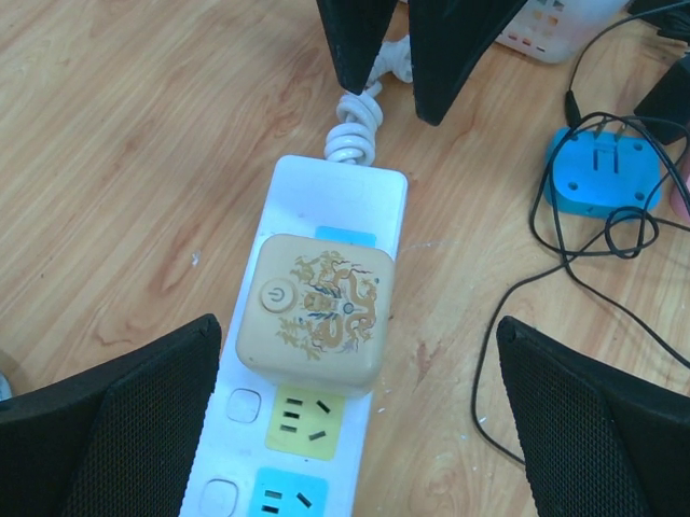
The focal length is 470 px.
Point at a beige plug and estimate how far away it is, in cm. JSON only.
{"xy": [313, 333], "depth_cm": 17.7}
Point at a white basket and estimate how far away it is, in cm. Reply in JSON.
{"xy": [553, 26], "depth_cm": 29.4}
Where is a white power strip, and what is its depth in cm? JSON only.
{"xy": [334, 201], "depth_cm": 26.3}
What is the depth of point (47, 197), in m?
0.302
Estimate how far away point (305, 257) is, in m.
0.188
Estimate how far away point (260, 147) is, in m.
0.314
